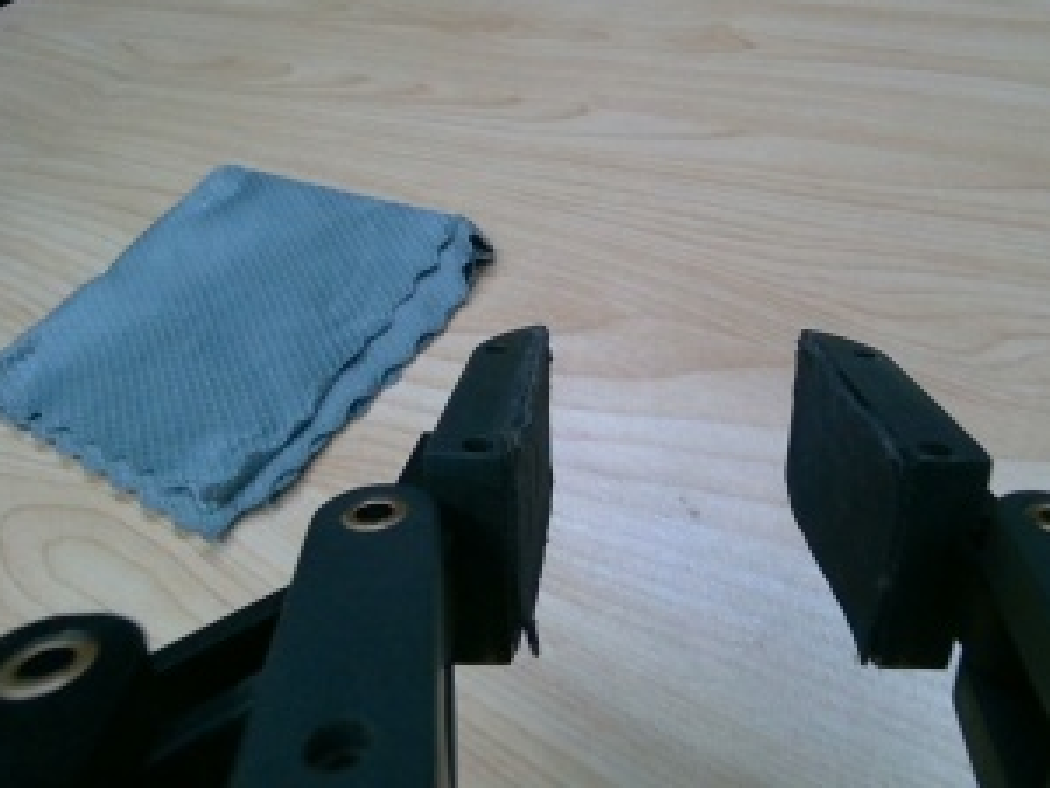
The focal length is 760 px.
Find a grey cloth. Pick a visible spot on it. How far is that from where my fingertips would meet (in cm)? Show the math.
Where the fingertips would meet: at (671, 411), depth ≈ 11.2 cm
Grey cloth: at (211, 358), depth ≈ 23.5 cm
Ahead = object depth − fingertip depth = 23.5 − 11.2 = 12.3 cm
Right of the fingertips ≈ -13.3 cm
Down from the fingertips ≈ -0.9 cm
Total distance = √(ahead² + right² + down²) = √(12.3² + (-13.3)² + (-0.9)²) = 18.1 cm
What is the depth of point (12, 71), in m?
0.422
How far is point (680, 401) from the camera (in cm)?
19.8
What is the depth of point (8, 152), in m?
0.358
